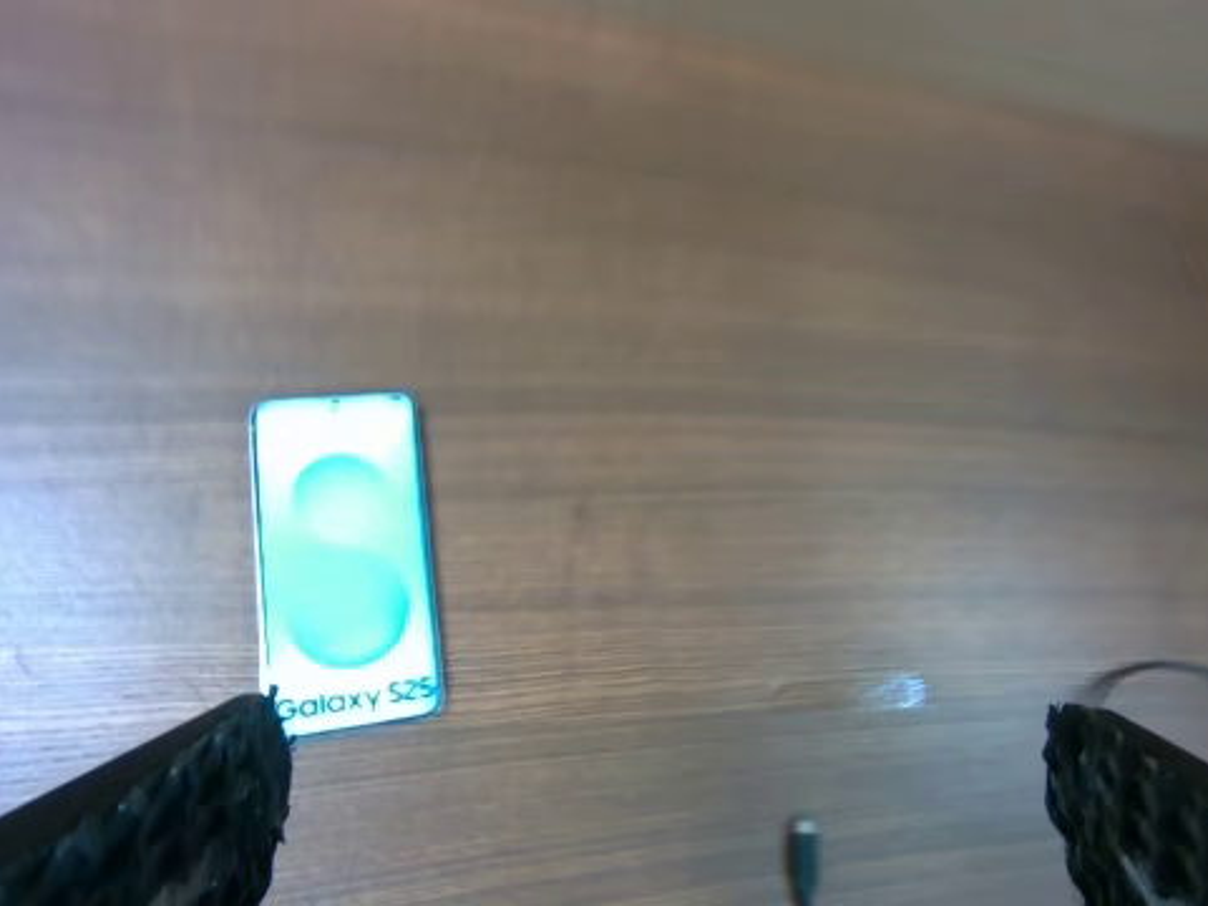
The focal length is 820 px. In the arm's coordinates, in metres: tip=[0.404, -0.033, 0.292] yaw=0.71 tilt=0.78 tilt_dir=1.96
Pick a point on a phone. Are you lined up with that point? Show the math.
Phone: at (348, 637)
Going straight down, the gripper lands at: (480, 697)
Error right in the picture: about -0.058 m
Error up in the picture: about 0.025 m
Picture right, in the arm's axes = (cos(yaw), sin(yaw)) = (cos(0.71), sin(0.71)) = (0.758, 0.652)
Picture up, in the arm's axes = (-sin(yaw), cos(yaw)) = (-0.652, 0.758)
Move = error right * picture right + error up * picture up = -0.058 * (0.758, 0.652) + 0.025 * (-0.652, 0.758) = (-0.060, -0.019) m
Goal = tip + move = (0.404, -0.033) + (-0.060, -0.019) = (0.344, -0.052) m
Length of the move = sqrt((-0.060)^2 + (-0.019)^2) = 0.063 m
Lined up (within 0.02 m)? 0.063 >= 0.02, so no
